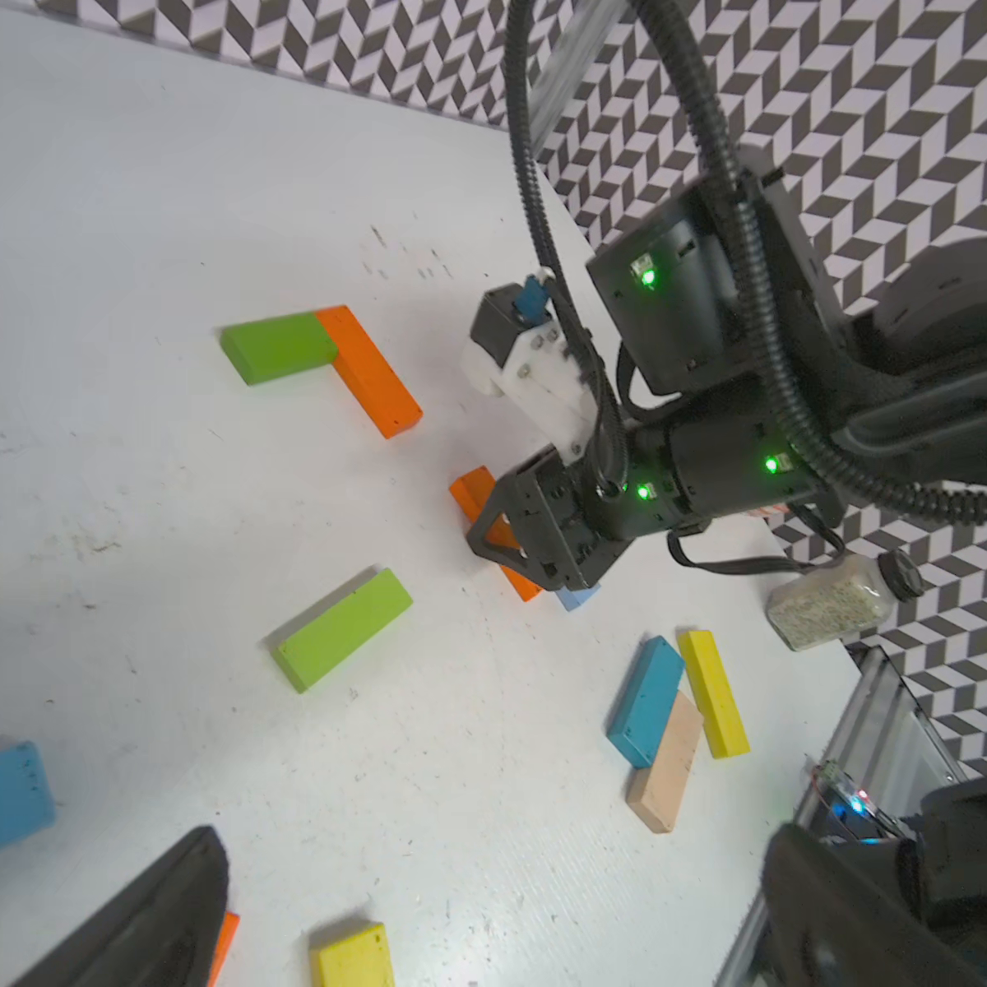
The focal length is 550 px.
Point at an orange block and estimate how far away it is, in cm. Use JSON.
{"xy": [367, 372], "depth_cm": 36.4}
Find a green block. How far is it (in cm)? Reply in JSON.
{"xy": [328, 639], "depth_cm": 28.0}
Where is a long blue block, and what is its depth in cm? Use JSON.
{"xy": [635, 734], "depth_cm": 35.6}
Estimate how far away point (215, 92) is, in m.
0.429
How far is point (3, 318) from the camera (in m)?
0.269
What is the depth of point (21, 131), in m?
0.321
